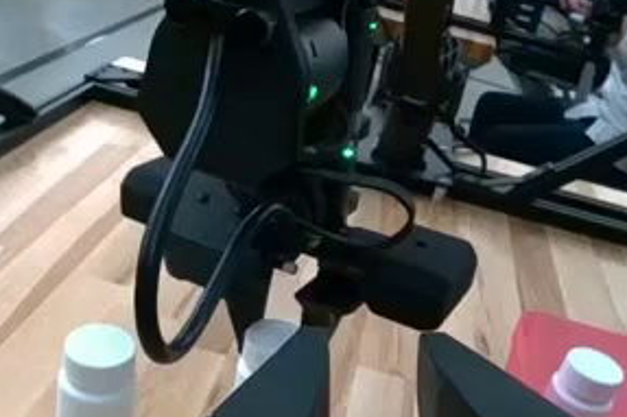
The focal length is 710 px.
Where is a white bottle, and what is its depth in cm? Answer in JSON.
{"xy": [97, 402], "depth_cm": 35.4}
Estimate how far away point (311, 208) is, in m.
0.314
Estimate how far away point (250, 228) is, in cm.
28.2
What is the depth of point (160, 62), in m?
0.245
